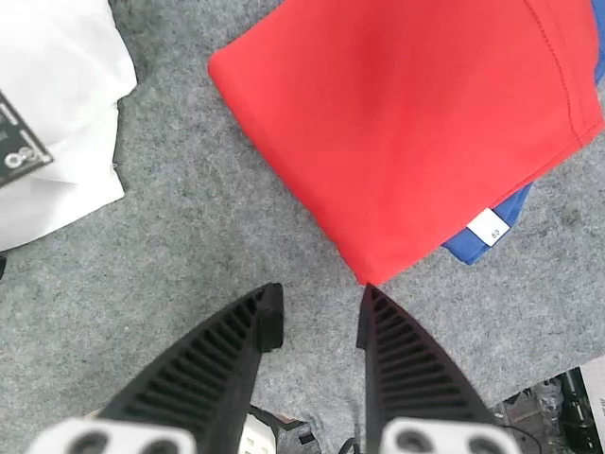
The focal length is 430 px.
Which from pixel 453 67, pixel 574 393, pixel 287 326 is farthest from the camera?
pixel 574 393

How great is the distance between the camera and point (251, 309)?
0.402 feet

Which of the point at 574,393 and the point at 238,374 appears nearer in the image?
the point at 238,374

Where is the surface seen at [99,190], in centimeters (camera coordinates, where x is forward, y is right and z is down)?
(23.8, -11.8, -2.1)

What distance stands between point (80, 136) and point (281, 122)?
0.111 metres

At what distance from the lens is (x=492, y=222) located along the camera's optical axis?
221 millimetres

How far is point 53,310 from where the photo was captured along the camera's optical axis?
0.248 meters

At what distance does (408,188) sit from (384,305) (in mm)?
108

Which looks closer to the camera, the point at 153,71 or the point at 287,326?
the point at 153,71

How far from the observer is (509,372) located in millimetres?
282

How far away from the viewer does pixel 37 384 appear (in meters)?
0.254

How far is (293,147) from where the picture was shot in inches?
8.59

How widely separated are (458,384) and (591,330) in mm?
251

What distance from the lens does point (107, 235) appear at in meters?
0.243

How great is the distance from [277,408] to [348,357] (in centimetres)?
5.6

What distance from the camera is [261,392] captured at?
0.880 feet

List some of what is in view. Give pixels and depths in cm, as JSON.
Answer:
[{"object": "blue shirt", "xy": [492, 241], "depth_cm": 22.0}, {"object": "folded red shirt", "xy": [406, 124], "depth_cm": 21.2}]

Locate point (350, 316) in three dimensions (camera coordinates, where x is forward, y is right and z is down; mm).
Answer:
(263, 24, 55)
